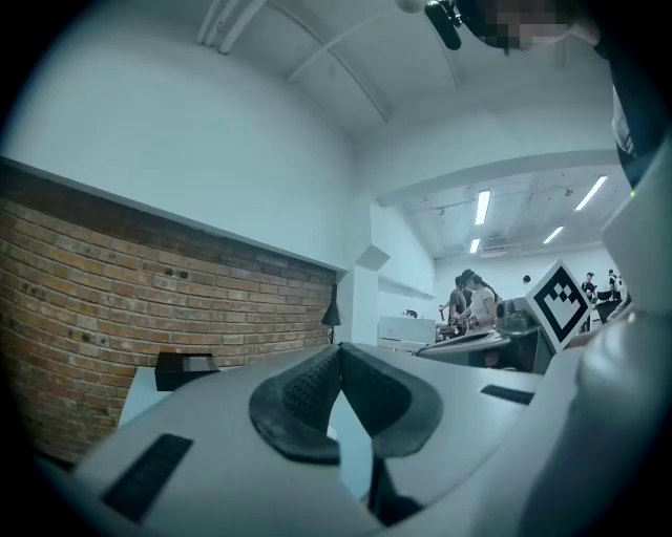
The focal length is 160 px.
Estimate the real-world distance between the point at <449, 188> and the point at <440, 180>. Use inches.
The distance is about 5.9 inches.
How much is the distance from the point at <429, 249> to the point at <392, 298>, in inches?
About 126.6 inches apart.
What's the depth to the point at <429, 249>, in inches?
Approximately 181.1 inches.
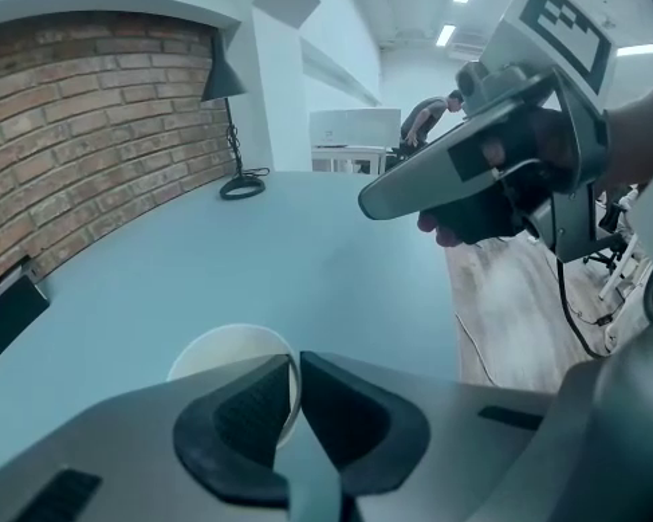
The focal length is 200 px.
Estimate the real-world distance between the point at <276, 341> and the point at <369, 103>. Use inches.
The distance is about 186.6 inches.
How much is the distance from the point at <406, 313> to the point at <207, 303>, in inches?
About 9.8 inches apart.
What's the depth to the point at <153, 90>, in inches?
Approximately 15.3 inches.
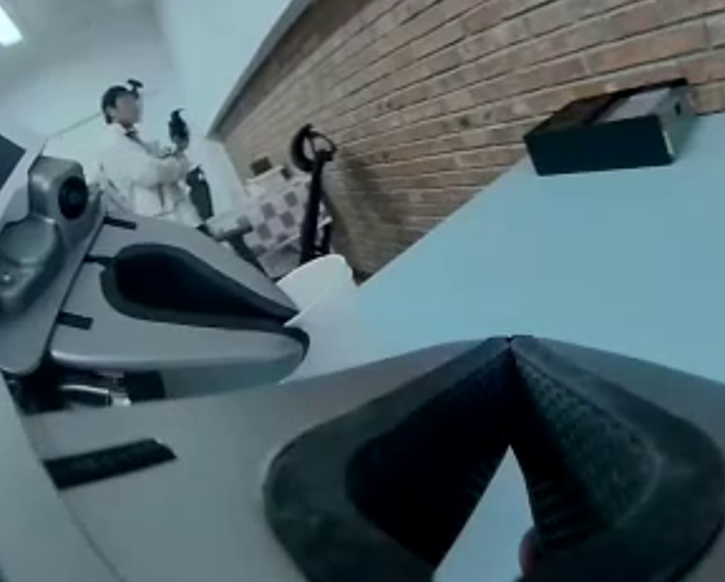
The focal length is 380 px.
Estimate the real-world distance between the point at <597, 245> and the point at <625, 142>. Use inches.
The distance is about 7.9 inches.
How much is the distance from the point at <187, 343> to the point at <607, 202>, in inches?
About 19.0 inches apart.
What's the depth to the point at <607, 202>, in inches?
Approximately 16.6 inches.
